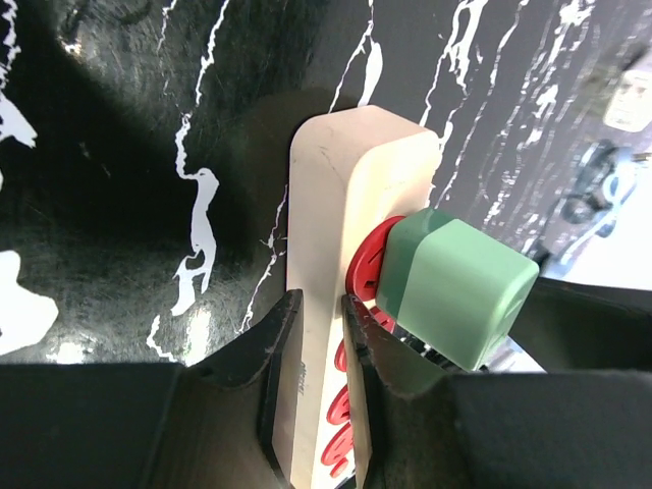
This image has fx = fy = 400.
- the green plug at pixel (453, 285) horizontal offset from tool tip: 4 cm right
